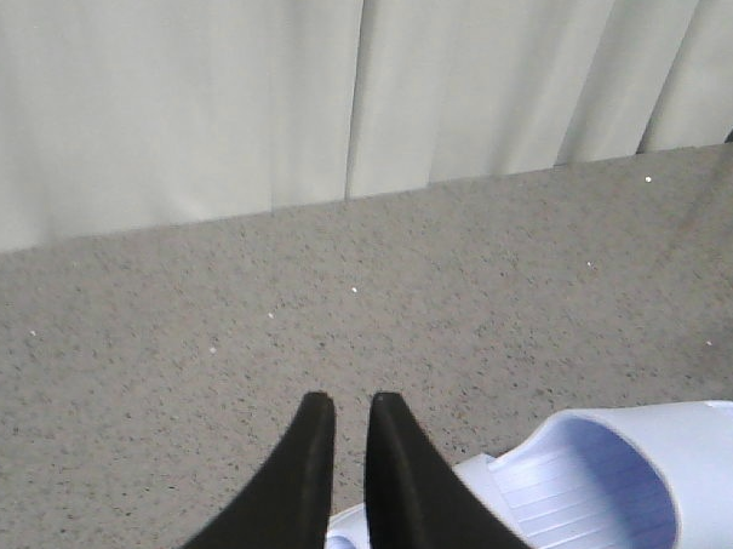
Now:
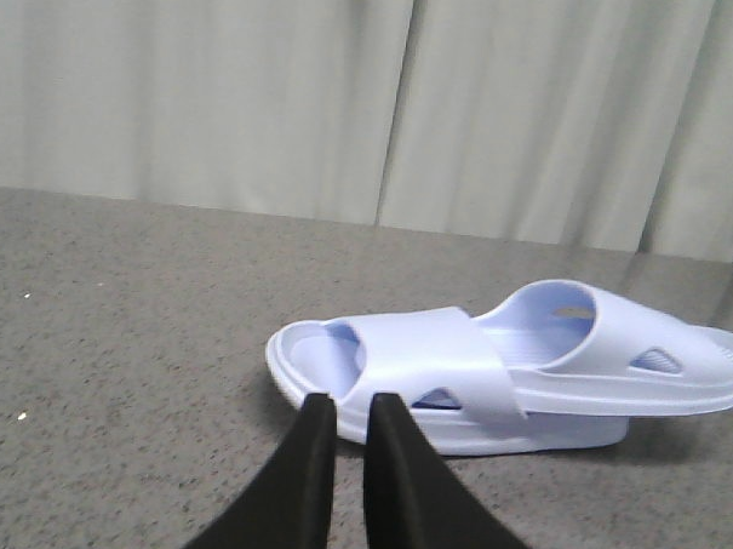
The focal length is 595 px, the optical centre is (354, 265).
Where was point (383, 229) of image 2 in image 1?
[356, 202]
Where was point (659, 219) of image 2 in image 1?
[665, 110]
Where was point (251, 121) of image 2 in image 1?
[168, 115]
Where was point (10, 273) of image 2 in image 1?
out of view
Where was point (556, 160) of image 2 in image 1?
[558, 76]
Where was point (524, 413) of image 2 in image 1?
out of view
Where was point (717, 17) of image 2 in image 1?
out of view
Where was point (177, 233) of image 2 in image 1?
[107, 303]
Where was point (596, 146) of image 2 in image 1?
[605, 45]
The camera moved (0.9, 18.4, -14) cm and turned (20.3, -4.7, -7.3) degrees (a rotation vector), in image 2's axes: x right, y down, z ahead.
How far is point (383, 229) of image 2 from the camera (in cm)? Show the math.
In image 1: (356, 202)
Lens distortion: small
With the camera's turn undone = (356, 202) rotated by (-20.3, 4.7, 7.3) degrees = (400, 420)
Shift in y = 420 − 229 = 191 px
Pixels from centre = 420 − 265 = 155 px
Depth = (focal length × move down − pixels from centre × move ahead) / shift = (595 × 18.4 − 155 × (-14)) / 191 = (10948 − (-2170)) / 191 = 13118 / 191 = 68.7 cm
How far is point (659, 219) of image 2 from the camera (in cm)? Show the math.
In image 1: (665, 110)
Lens distortion: small
With the camera's turn undone = (665, 110) rotated by (-20.3, 4.7, 7.3) degrees = (729, 367)
Shift in y = 367 − 219 = 148 px
Pixels from centre = 367 − 265 = 102 px
Depth = (focal length × move down − pixels from centre × move ahead) / shift = (595 × 18.4 − 102 × (-14)) / 148 = (10948 − (-1428)) / 148 = 12376 / 148 = 83.6 cm
